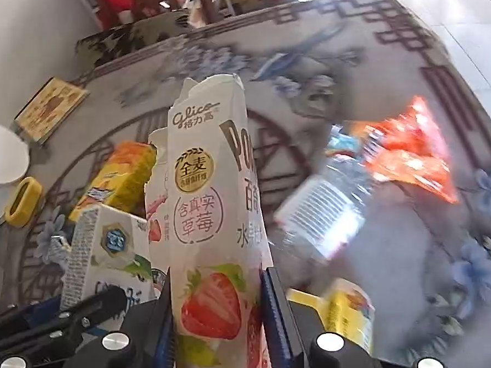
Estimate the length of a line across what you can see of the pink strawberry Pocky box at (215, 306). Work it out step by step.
Real size ~ 2.7 cm
Edge pixels: (173, 308), (259, 304)
Size in pixels = sqrt((259 - 173)**2 + (308 - 304)**2) = 86 px
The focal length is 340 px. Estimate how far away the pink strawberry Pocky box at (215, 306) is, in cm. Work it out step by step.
Depth = focal length * real size / size in pixels = 340 * 2.7 / 86 = 10.7 cm
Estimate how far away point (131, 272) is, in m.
0.22
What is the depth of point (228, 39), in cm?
57.0
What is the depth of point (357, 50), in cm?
43.8
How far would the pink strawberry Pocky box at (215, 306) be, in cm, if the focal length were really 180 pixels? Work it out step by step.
Depth = focal length * real size / size in pixels = 180 * 2.7 / 86 = 5.7 cm
